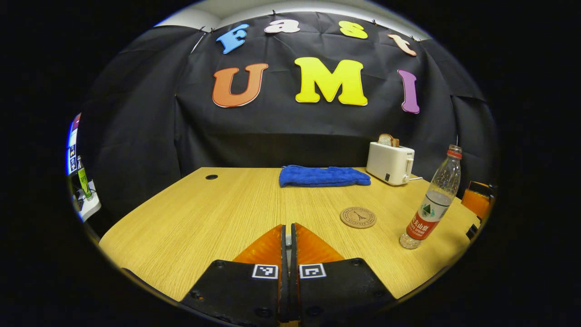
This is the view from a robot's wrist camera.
The camera's distance to the surface at x=227, y=76 comes out to 60.7 cm.
In camera coordinates, the surface at x=179, y=98 has a depth of 58.6 cm.
Of the surface at x=241, y=250 and the surface at x=204, y=232, the shallower in depth is the surface at x=241, y=250.
